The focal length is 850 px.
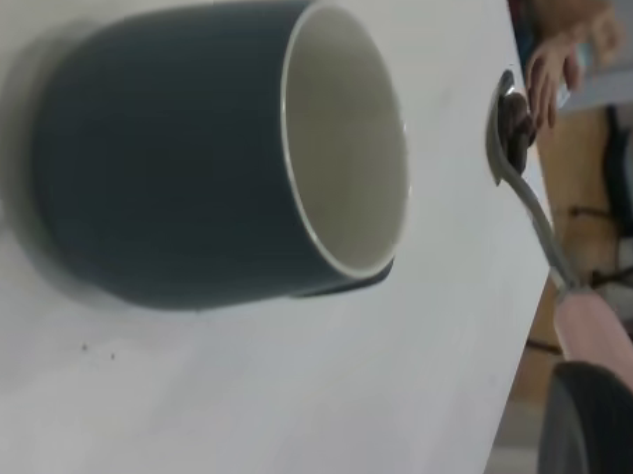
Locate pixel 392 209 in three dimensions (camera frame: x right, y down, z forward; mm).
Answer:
(24, -9, 269)

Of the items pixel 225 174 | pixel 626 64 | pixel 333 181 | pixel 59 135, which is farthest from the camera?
pixel 626 64

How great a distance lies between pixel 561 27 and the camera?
1.034m

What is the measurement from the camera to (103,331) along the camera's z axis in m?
0.275

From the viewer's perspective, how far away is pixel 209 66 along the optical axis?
21.6cm

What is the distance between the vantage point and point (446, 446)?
55.0cm

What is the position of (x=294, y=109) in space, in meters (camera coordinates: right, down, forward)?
(-0.007, -0.040, 0.265)

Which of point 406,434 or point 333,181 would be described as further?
point 406,434

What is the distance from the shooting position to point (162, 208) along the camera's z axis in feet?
0.728

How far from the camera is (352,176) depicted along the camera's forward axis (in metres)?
0.269

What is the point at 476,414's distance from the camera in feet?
1.995

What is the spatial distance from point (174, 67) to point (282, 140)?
0.125ft

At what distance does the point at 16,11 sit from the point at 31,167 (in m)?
0.047

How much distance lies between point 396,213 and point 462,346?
1.125 feet

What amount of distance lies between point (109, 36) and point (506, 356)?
0.518 metres

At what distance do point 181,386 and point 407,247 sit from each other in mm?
233

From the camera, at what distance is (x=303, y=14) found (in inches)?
8.61

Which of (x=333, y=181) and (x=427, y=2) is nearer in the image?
(x=333, y=181)

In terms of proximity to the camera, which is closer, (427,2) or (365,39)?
(365,39)

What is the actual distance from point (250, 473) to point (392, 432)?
5.73 inches

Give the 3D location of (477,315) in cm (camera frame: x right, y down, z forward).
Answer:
(11.8, 5.8, 62.7)

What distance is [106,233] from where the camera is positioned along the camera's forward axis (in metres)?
0.233

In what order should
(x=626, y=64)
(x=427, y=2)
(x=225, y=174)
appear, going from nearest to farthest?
(x=225, y=174) < (x=427, y=2) < (x=626, y=64)
